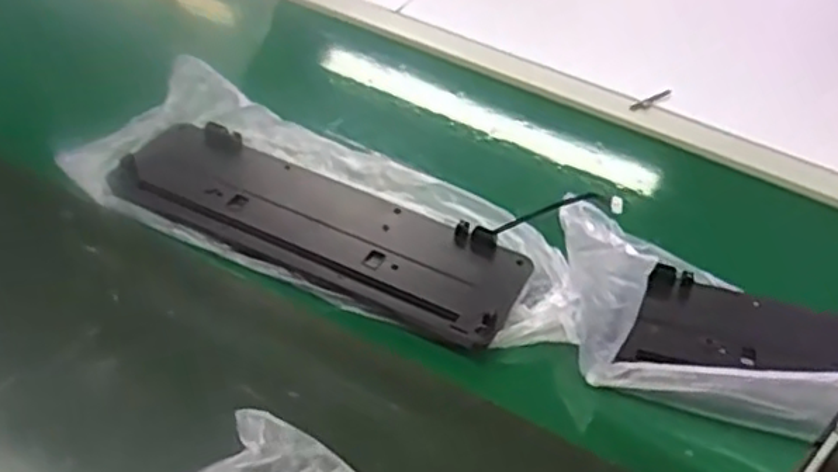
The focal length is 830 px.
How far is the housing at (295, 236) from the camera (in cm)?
68.6
